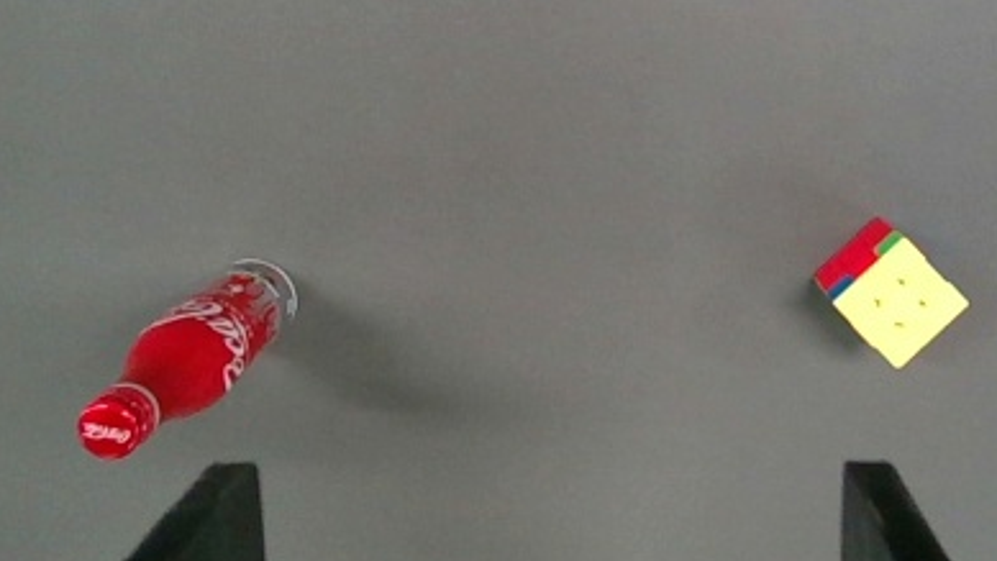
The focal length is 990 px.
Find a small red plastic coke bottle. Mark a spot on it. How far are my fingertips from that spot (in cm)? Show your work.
Where the fingertips would meet: pixel (542, 481), depth ≈ 15.5 cm
Small red plastic coke bottle: pixel (190, 357), depth ≈ 48.8 cm
Ahead = object depth - fingertip depth = 48.8 - 15.5 = 33.3 cm
Right of the fingertips ≈ -19.5 cm
Down from the fingertips ≈ 5.4 cm
Straight-line distance = sqrt(ahead^2 + right^2 + down^2) = sqrt(33.3^2 + (-19.5)^2 + 5.4^2) = 39.0 cm
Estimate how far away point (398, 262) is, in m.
0.609
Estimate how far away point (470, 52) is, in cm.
59.1
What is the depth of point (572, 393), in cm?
62.4
